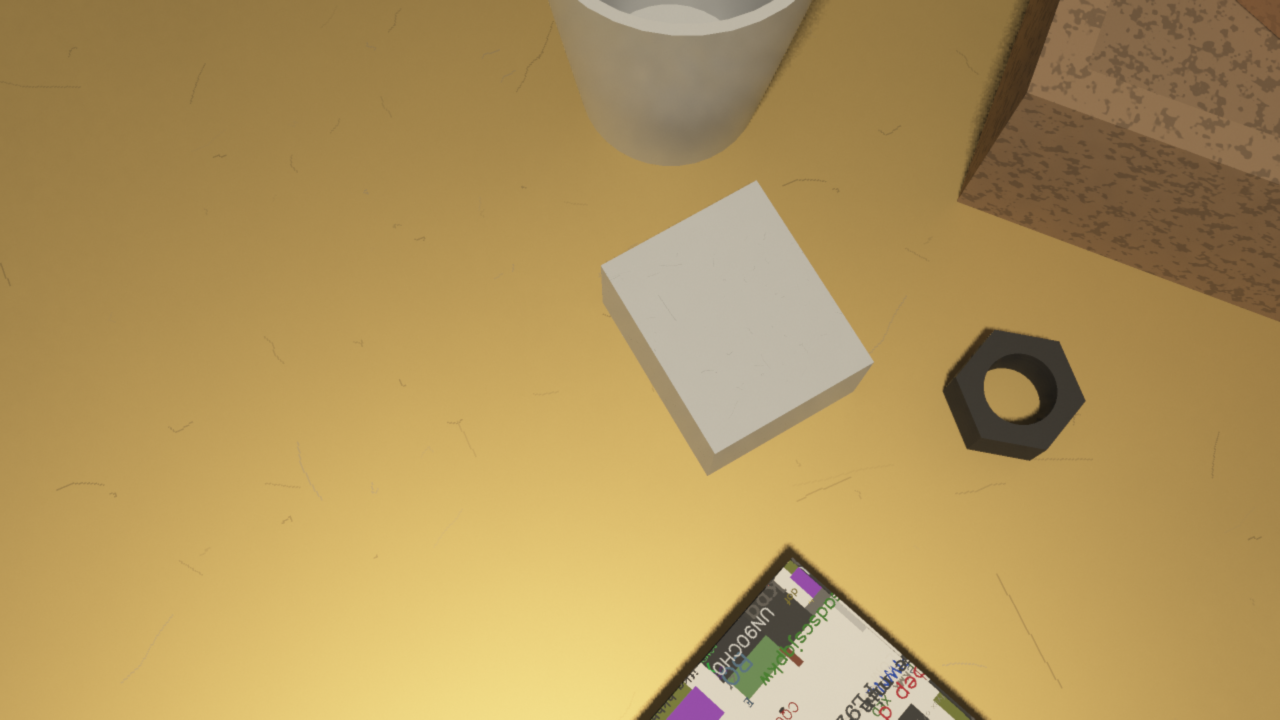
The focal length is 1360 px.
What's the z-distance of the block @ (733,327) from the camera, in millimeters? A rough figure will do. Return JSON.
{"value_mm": 370}
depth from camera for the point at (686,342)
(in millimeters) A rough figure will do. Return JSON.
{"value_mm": 369}
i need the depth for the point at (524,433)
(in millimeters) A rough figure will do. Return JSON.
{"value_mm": 397}
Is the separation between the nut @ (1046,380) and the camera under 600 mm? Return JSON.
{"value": true}
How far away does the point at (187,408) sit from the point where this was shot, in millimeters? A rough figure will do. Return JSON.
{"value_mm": 398}
